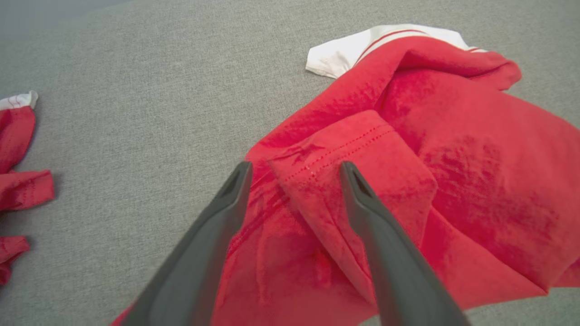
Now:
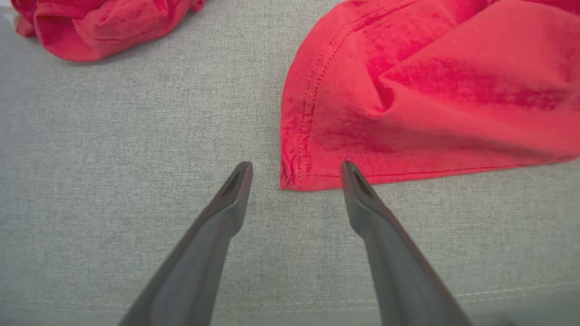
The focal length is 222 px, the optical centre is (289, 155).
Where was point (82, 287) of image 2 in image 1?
out of view
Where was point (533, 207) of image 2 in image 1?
out of view
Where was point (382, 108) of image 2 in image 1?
moved
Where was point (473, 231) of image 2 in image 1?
out of view
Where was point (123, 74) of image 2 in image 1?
out of view
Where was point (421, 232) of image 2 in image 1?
out of view
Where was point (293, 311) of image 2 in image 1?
out of view
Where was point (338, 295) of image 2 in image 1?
out of view
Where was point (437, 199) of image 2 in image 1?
out of view
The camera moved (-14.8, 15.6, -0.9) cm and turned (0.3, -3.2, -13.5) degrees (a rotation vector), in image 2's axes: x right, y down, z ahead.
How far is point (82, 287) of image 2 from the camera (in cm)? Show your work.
Same point in image 1: out of view, so can't triangulate
Estimated depth: about 12.7 cm
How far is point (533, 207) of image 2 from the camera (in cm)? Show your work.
Same point in image 1: out of view, so can't triangulate
Estimated depth: about 13.9 cm
